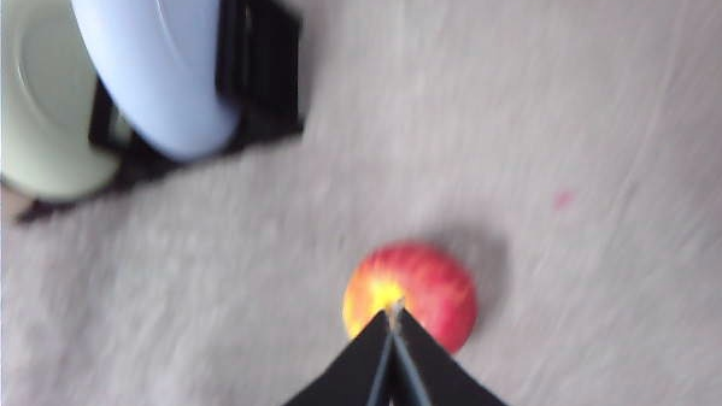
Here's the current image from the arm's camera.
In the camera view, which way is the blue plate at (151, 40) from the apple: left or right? Left.
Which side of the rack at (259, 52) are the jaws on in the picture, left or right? Right.
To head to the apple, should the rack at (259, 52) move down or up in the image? Down.
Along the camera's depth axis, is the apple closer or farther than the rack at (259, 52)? Closer.
